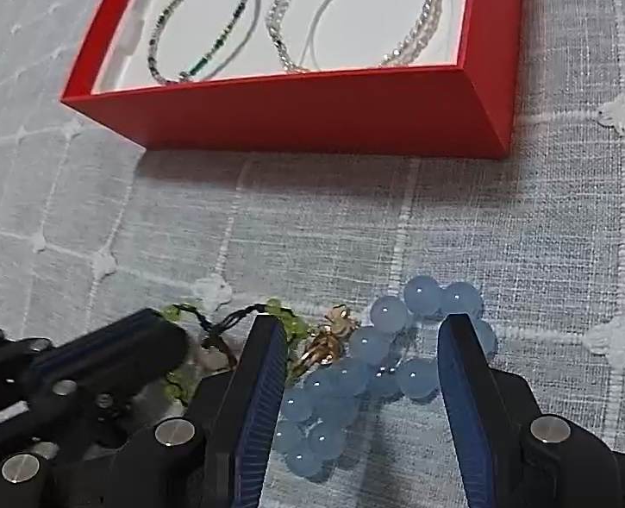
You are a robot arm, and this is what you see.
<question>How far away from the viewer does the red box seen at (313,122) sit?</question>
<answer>Looks like 14.7cm.</answer>
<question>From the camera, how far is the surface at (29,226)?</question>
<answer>About 25.5cm.</answer>
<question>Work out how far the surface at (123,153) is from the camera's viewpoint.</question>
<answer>Roughly 22.4cm from the viewpoint.</answer>
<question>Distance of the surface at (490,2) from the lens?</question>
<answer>11.4cm, roughly.</answer>
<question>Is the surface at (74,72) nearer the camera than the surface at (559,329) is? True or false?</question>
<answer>false</answer>
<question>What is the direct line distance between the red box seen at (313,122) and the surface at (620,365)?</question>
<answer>The distance is about 10.4cm.</answer>
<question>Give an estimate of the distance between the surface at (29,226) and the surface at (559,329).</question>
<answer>25.3cm or so.</answer>
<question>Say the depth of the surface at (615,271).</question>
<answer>Somewhere near 11.5cm.</answer>
